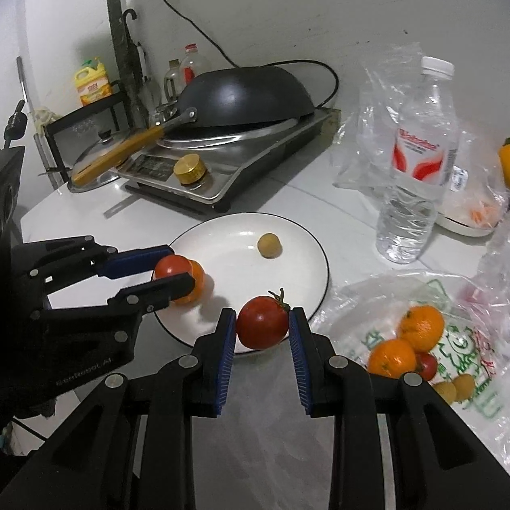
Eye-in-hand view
the gold knob width across:
4 centimeters
depth order the red round tomato located at (x=261, y=325) vs the white round plate located at (x=223, y=243) - farther:
The white round plate
the gold knob z-depth:
28 centimeters
